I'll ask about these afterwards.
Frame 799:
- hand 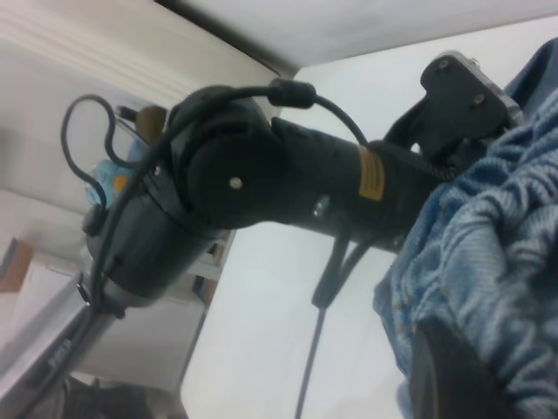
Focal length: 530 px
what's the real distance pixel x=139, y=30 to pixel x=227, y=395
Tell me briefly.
In the real scene, pixel x=139, y=30 and pixel x=227, y=395 are separated by 60.0 cm, point to point.
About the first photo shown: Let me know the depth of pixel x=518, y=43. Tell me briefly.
Pixel x=518, y=43 sits 43.4 cm from the camera.
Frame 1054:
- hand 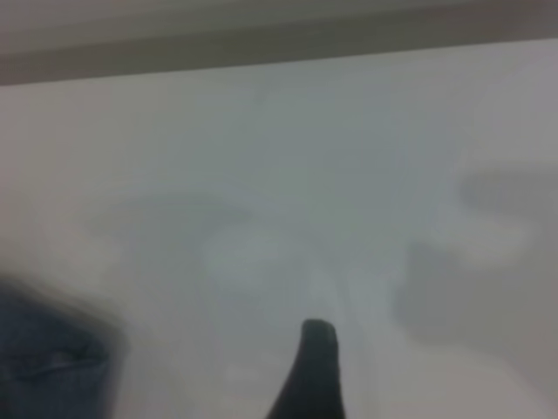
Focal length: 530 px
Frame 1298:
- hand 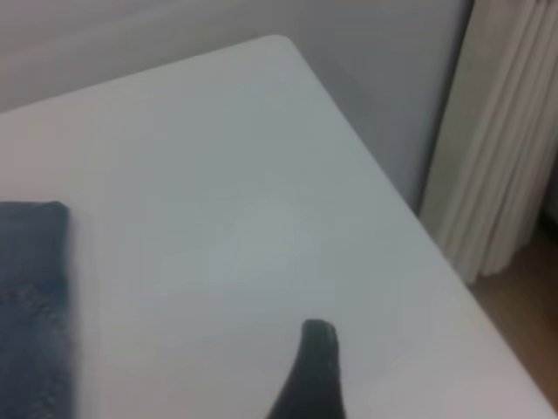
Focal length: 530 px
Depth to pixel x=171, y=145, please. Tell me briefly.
The z-distance from the camera to pixel x=171, y=145 is 61.8 cm.
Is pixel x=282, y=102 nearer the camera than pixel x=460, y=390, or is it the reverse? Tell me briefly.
Of pixel x=282, y=102 and pixel x=460, y=390, the camera is closer to pixel x=460, y=390.
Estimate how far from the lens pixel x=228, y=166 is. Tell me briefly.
Pixel x=228, y=166 has a depth from the camera of 58.6 cm.
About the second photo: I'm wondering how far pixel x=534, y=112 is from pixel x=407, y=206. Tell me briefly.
As the crow flies, pixel x=407, y=206 to pixel x=534, y=112 is 10.2 cm.
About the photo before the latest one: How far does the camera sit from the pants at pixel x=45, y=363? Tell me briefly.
The distance between the lens and the pants at pixel x=45, y=363 is 40.1 cm.
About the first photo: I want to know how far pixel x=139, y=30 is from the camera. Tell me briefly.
In camera coordinates, pixel x=139, y=30 has a depth of 89.2 cm.
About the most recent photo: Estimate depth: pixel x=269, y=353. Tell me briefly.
The camera is separated from pixel x=269, y=353 by 44.0 cm.
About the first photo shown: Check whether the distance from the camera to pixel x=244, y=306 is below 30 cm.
no
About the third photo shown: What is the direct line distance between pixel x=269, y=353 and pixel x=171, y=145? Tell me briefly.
Pixel x=269, y=353 and pixel x=171, y=145 sit about 28.9 cm from each other.
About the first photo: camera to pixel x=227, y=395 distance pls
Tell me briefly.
Measured from the camera, pixel x=227, y=395 is 68.5 cm away.
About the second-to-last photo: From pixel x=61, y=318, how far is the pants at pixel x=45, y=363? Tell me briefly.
Measured point to point, pixel x=61, y=318 and the pants at pixel x=45, y=363 are 3.6 cm apart.
